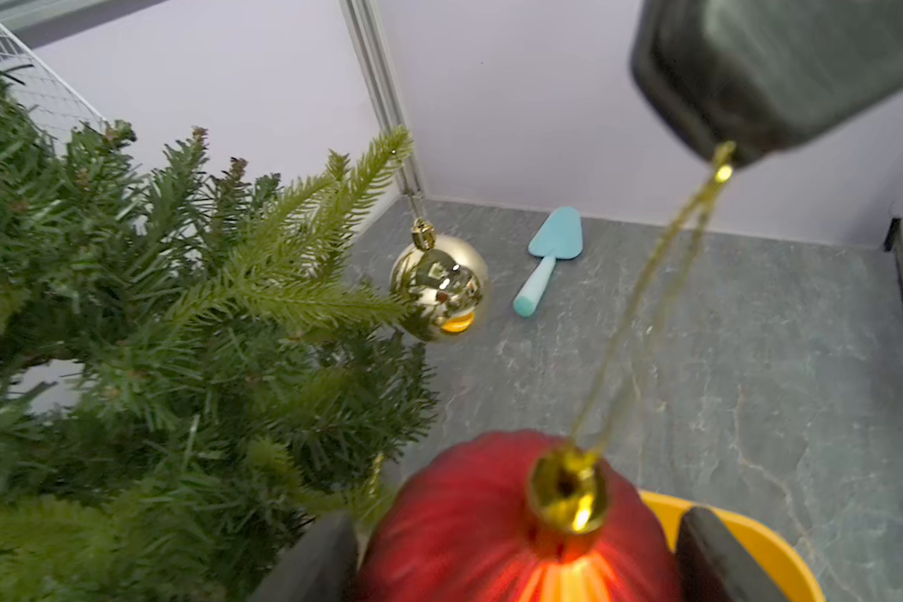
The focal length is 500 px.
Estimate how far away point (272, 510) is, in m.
0.19
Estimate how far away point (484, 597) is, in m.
0.07
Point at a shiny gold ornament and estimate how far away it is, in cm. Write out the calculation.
Location: (437, 274)
Edge pixels: (415, 335), (462, 240)
Size in the image = √((462 - 415)² + (335 - 240)²) = 106 px
Physical size ≈ 5.5 cm
Depth = focal length · physical size / size in the image = 500 · 5.5 / 106 = 25.9 cm
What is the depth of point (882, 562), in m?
0.36
